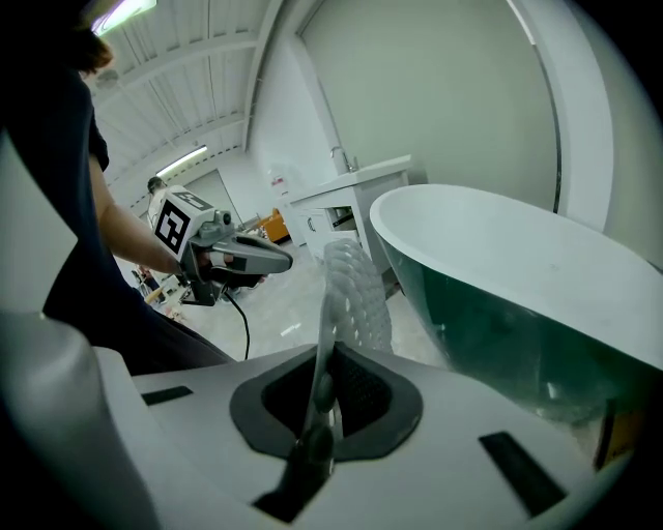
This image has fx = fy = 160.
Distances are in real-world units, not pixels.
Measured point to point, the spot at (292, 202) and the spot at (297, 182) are 1.1 meters apart.
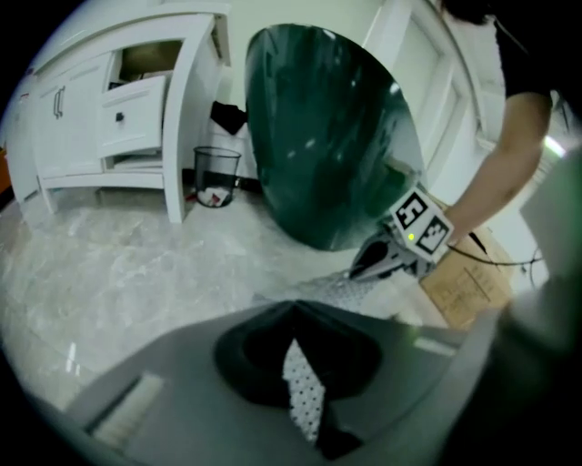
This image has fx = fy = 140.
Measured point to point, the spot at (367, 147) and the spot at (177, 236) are 0.7 meters apart.
